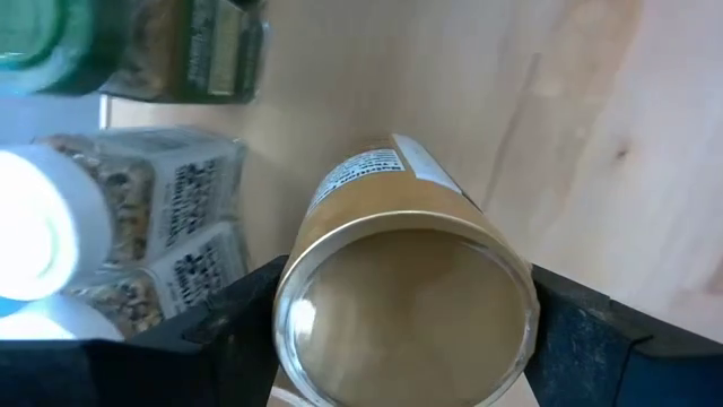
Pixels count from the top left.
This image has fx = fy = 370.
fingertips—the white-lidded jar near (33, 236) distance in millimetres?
98 millimeters
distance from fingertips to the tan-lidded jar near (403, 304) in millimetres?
30 millimeters
